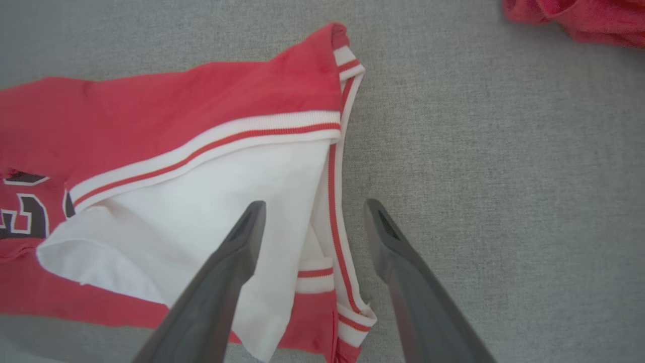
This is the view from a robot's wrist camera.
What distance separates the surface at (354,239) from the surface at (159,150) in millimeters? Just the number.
126
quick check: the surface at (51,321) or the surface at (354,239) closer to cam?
surface at (354,239)
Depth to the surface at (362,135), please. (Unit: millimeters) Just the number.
143
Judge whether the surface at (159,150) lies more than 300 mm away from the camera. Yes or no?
No
